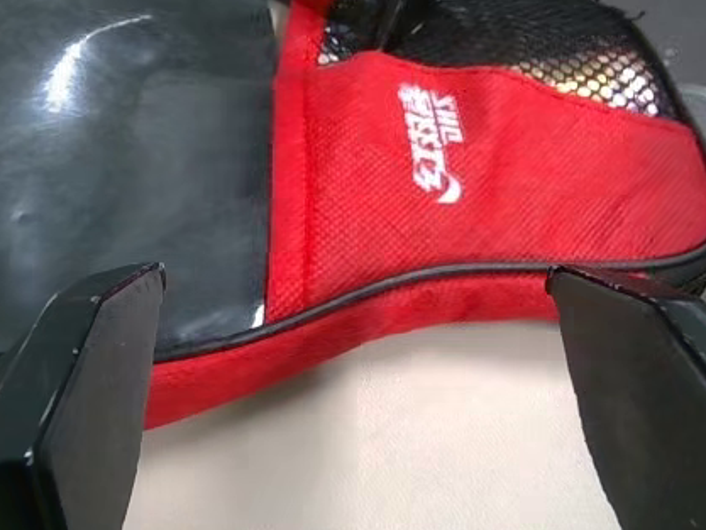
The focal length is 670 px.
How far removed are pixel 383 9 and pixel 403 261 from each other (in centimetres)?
8.1

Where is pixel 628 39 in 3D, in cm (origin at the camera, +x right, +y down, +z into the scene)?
(9.4, -7.7, 22.8)

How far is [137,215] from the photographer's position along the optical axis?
0.513 feet

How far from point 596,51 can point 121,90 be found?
0.152 meters

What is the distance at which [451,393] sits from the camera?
18.6 centimetres

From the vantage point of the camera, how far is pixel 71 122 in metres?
0.165

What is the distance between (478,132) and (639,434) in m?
0.121

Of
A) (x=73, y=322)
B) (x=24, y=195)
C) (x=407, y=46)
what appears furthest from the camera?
(x=407, y=46)

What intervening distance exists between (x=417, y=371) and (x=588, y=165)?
7.5 centimetres

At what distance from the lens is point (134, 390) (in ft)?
0.283

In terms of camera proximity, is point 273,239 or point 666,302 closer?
point 666,302

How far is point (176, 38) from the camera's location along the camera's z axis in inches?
7.70

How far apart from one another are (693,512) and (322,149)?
12.2 cm

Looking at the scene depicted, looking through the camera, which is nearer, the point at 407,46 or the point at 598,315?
the point at 598,315

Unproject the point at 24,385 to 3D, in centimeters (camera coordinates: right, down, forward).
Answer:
(-3.2, 1.2, 6.3)

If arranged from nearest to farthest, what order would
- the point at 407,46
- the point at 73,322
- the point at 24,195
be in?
the point at 73,322
the point at 24,195
the point at 407,46

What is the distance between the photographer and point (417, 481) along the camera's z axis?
0.174 metres

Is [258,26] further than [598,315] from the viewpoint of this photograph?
Yes

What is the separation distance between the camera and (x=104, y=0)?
19.2 centimetres

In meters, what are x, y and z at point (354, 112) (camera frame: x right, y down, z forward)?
(0.000, -0.041, 0.180)

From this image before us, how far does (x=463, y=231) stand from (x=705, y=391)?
0.101 metres

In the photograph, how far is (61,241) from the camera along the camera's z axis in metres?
0.147

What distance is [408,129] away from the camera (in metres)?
0.181
